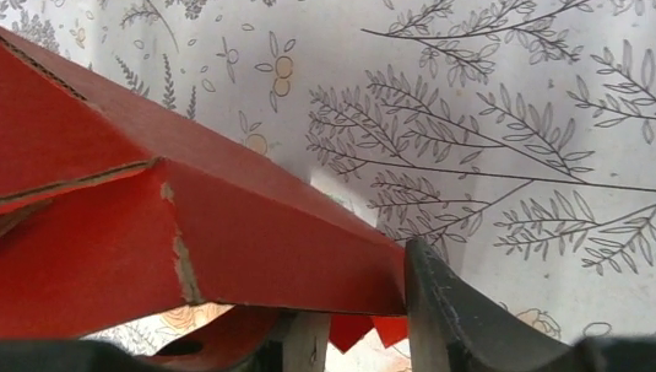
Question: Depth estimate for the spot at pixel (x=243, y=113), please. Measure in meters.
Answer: I'd estimate 0.236 m.

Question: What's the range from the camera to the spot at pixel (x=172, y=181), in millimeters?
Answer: 77 mm from the camera.

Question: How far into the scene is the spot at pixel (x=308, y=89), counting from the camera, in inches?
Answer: Approximately 8.3 in.

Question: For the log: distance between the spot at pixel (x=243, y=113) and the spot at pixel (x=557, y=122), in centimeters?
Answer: That's roughly 13.5 cm.

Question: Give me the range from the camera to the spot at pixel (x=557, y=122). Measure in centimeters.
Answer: Looks like 15.2 cm.

